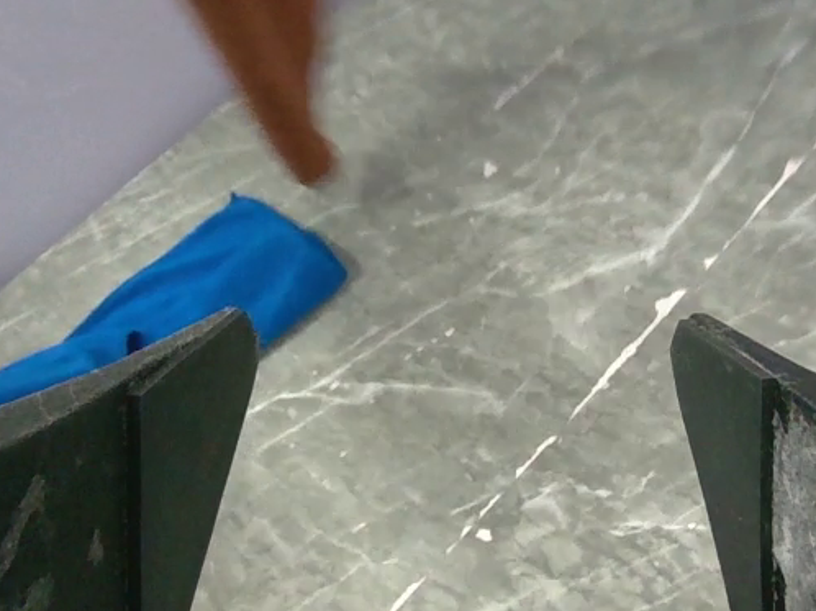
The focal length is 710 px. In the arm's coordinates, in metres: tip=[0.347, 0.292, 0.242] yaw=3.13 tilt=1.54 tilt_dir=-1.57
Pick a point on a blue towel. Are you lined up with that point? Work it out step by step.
Blue towel: pixel (253, 266)
Spot straight below the gripper: (651, 589)
Offset right in the picture ≈ -0.268 m
Offset up in the picture ≈ 0.242 m
Picture right, in the arm's axes = (cos(yaw), sin(yaw)) = (cos(3.13), sin(3.13)) = (-1.000, 0.012)
Picture up, in the arm's axes = (-sin(yaw), cos(yaw)) = (-0.012, -1.000)
Move = offset right × picture right + offset up × picture up = -0.268 × (-1.000, 0.012) + 0.242 × (-0.012, -1.000) = (0.265, -0.245) m
Goal = tip + move = (0.347, 0.292) + (0.265, -0.245) = (0.612, 0.047) m
Distance to move = √(0.265² + (-0.245)²) = 0.361 m
Lined up (within 0.02 m)? 0.361 ≥ 0.02, so no
